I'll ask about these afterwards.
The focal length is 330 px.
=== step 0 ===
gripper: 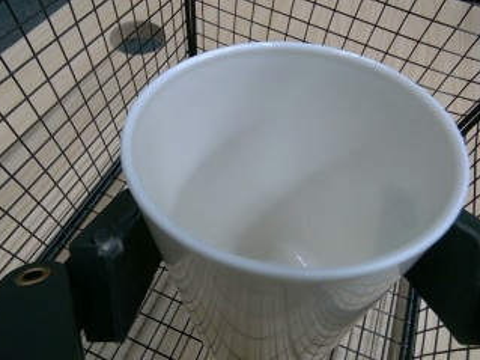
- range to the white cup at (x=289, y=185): 113mm
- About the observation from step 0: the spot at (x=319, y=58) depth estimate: 77mm
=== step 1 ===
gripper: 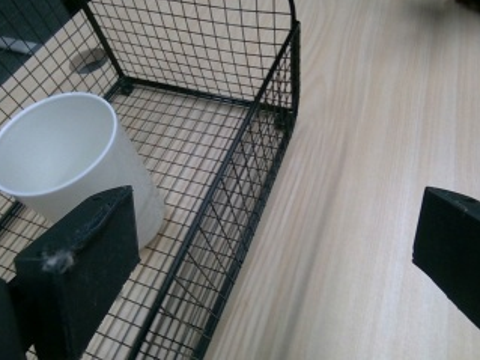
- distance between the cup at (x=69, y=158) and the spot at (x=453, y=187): 292mm
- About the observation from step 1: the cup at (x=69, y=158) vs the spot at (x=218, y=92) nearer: the cup at (x=69, y=158)
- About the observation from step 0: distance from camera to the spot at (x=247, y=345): 67mm
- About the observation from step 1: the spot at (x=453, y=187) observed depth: 256mm
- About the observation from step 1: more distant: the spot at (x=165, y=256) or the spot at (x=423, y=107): the spot at (x=423, y=107)
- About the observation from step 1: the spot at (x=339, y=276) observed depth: 228mm
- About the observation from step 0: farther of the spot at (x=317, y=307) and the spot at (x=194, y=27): the spot at (x=194, y=27)
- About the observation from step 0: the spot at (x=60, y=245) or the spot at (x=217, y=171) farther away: the spot at (x=60, y=245)
